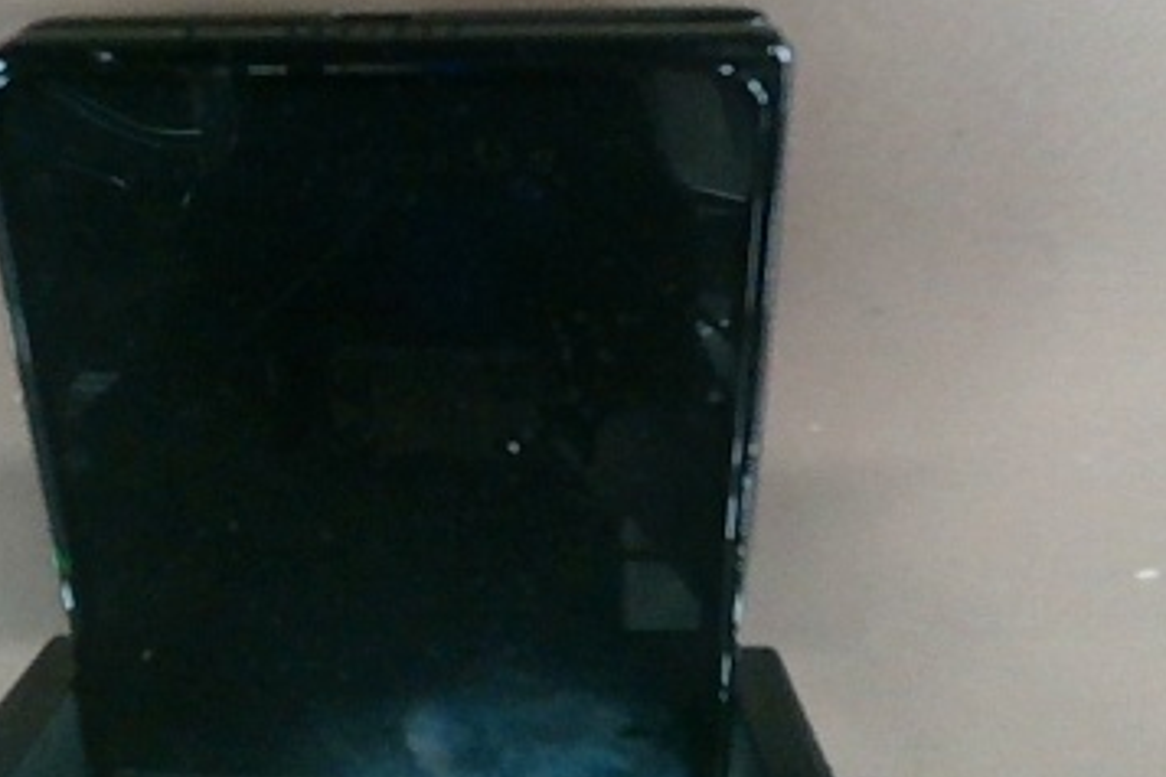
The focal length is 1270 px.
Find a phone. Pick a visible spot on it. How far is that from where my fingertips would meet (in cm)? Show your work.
Where the fingertips would meet: at (424, 693), depth ≈ 16.4 cm
Phone: at (387, 301), depth ≈ 11.8 cm
Ahead = object depth - fingertip depth = 11.8 - 16.4 = -4.6 cm
Right of the fingertips ≈ 0.0 cm
Down from the fingertips ≈ -5.3 cm
Total distance = sqrt(ahead^2 + right^2 + down^2) = sqrt((-4.6)^2 + 0.0^2 + (-5.3)^2) = 7.0 cm
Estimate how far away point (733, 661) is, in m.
0.134
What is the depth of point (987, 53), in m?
0.152
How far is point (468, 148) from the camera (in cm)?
11.3
